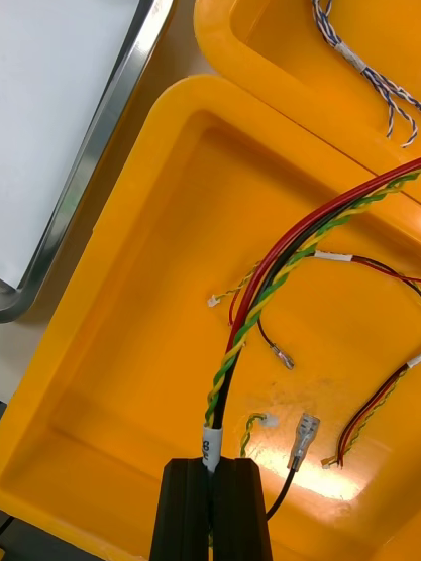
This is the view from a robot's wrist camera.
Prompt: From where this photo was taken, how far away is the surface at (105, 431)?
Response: 322 millimeters

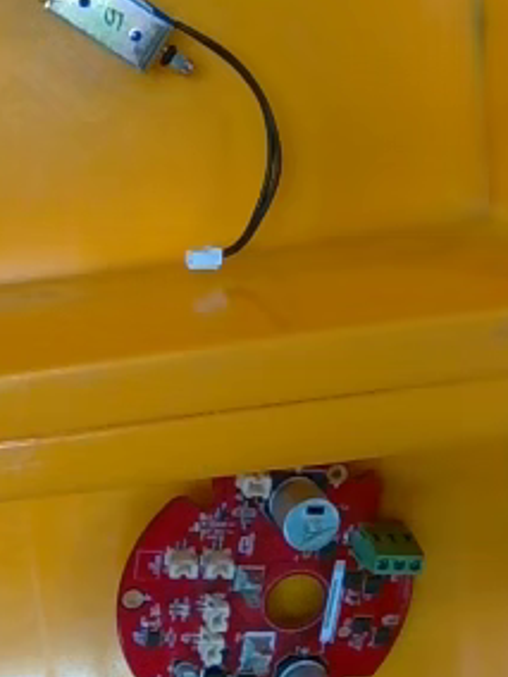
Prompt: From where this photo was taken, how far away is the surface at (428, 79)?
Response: 253 millimeters

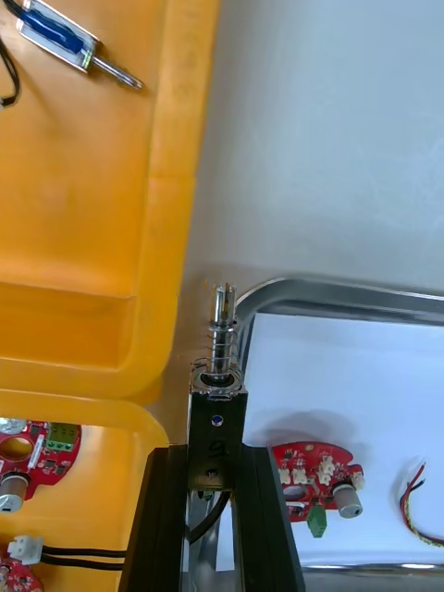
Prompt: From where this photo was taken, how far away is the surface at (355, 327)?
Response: 224 millimeters

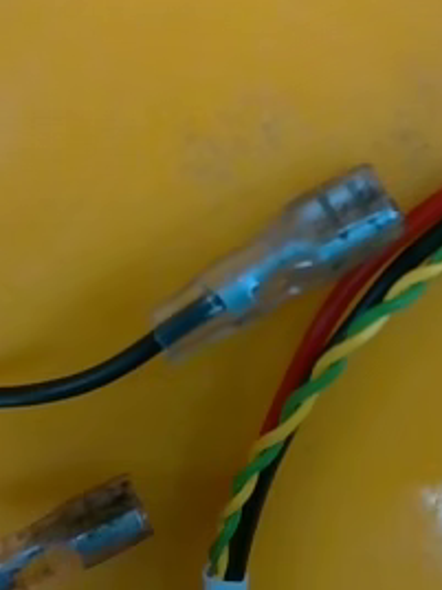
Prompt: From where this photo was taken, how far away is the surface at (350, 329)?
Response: 79 millimeters

